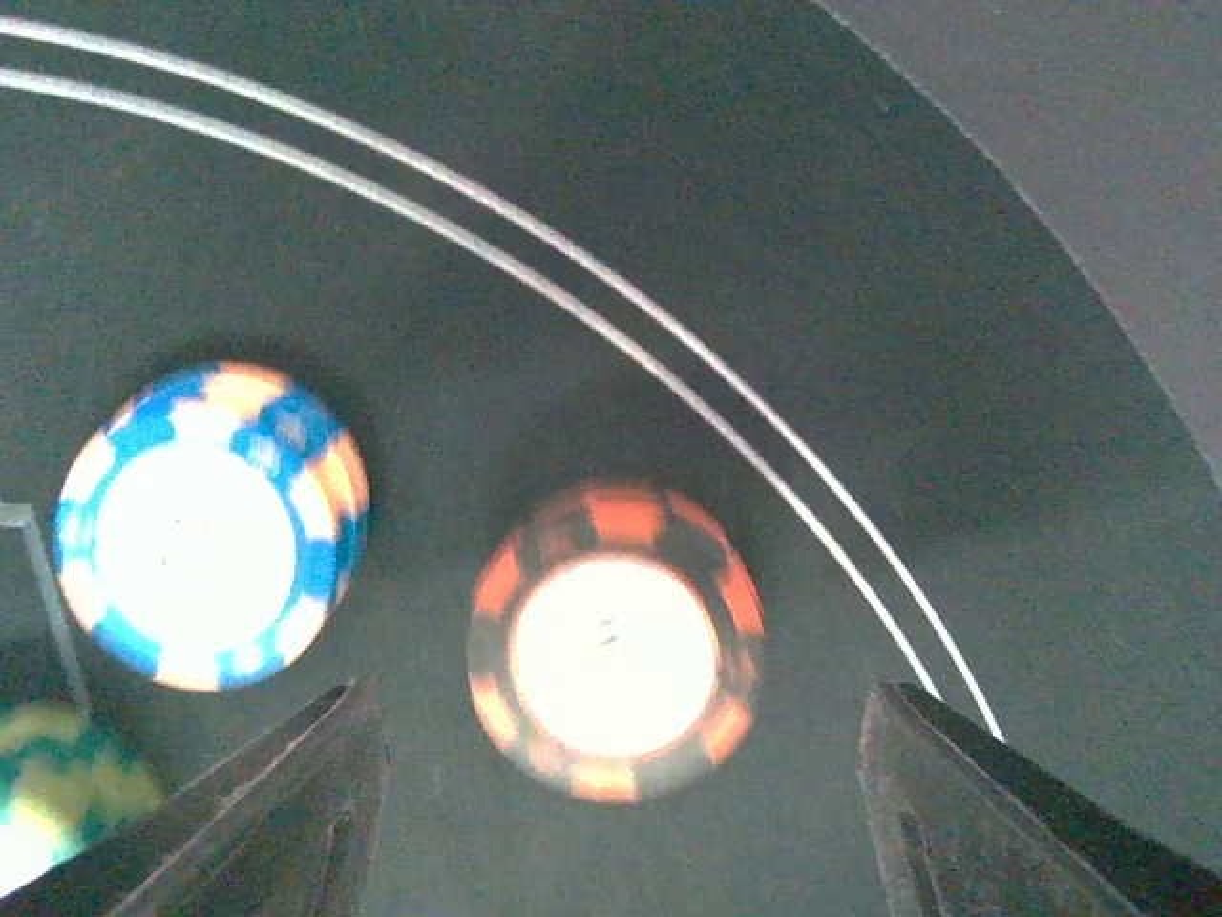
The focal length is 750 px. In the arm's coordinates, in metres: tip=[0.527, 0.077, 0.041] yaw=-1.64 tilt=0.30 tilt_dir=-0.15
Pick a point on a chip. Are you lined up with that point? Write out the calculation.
Chip: at (617, 640)
Spot straight below the gripper: (624, 707)
Error right in the picture ≈ -0.001 m
Error up in the picture ≈ 0.009 m
Picture right, in the arm's axes = (cos(yaw), sin(yaw)) = (cos(-1.64), sin(-1.64)) = (-0.069, -0.998)
Picture up, in the arm's axes = (-sin(yaw), cos(yaw)) = (0.998, -0.069)
Move = error right × picture right + error up × picture up = -0.001 × (-0.069, -0.998) + 0.009 × (0.998, -0.069) = (0.009, 0.000) m
Target = tip + move = (0.527, 0.077) + (0.009, 0.000) = (0.536, 0.077) m
Length of the move = √(0.009² + 0.000²) = 0.009 m
Lined up (within 0.02 m)? 0.009 < 0.02, so yes
